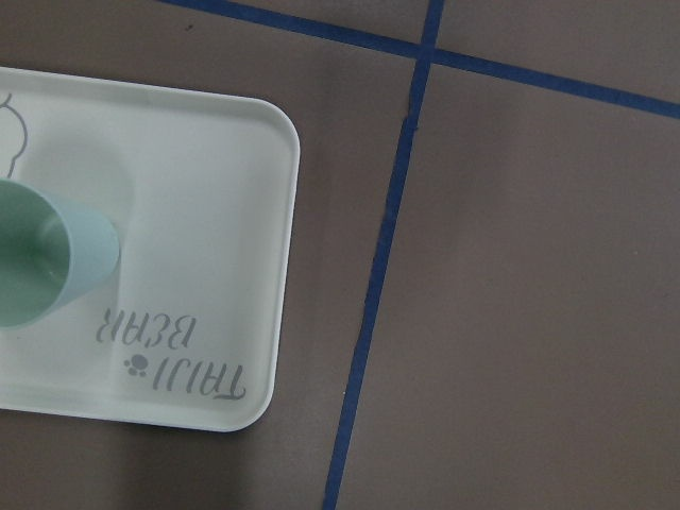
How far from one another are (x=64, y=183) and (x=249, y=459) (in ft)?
0.75

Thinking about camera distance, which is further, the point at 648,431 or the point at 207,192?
the point at 648,431

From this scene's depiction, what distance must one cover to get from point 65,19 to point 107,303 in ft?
0.63

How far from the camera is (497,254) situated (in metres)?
0.34

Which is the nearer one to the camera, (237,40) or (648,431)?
(237,40)

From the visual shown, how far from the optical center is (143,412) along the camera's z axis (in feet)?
1.10

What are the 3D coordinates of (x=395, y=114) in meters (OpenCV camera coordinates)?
(0.037, -0.095, 0.336)

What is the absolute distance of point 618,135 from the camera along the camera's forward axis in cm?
34.3

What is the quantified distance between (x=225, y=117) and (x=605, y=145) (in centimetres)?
26.3

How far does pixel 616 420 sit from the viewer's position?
13.94 inches

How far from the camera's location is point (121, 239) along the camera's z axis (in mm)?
333

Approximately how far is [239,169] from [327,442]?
7.86 inches

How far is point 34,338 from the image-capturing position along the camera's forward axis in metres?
0.33

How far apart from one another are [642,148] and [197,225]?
314 millimetres

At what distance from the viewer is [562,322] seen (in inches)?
13.73

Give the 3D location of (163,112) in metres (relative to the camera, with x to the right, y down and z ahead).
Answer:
(-0.119, -0.095, 0.329)

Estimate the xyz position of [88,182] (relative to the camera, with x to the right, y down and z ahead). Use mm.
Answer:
(-170, -48, 330)

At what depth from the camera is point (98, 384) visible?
33.7 cm

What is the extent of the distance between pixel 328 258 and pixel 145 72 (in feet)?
0.57

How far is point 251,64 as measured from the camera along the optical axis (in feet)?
1.08
